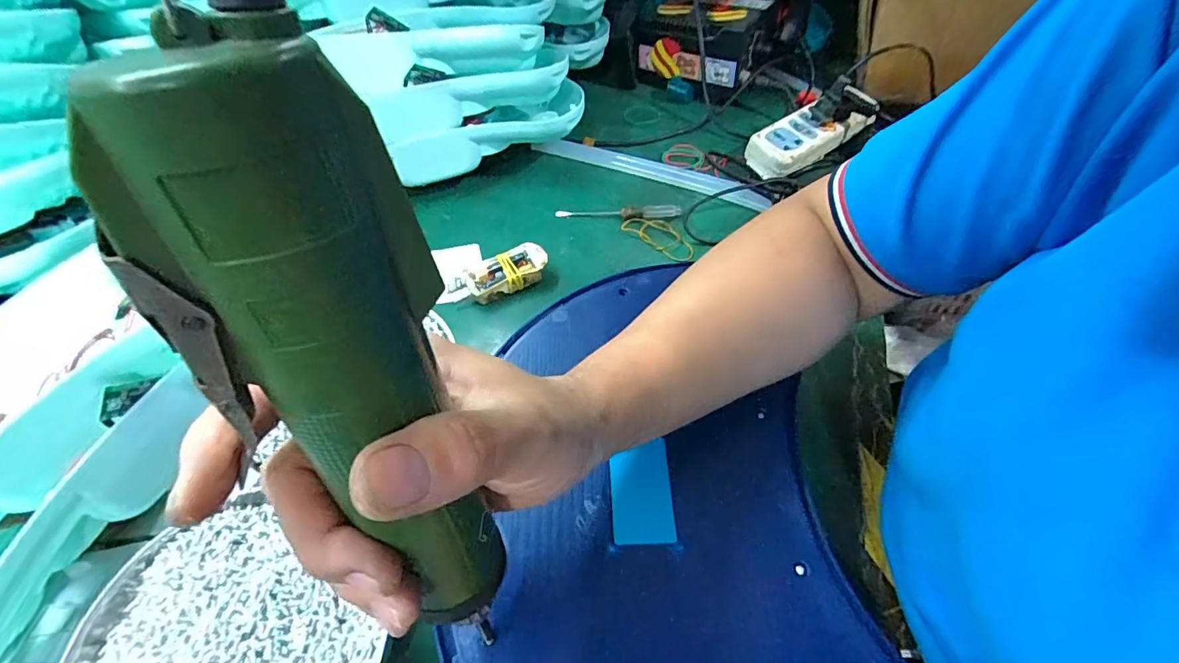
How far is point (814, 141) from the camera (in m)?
0.55
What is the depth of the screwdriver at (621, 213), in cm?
53.6
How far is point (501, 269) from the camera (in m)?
0.47
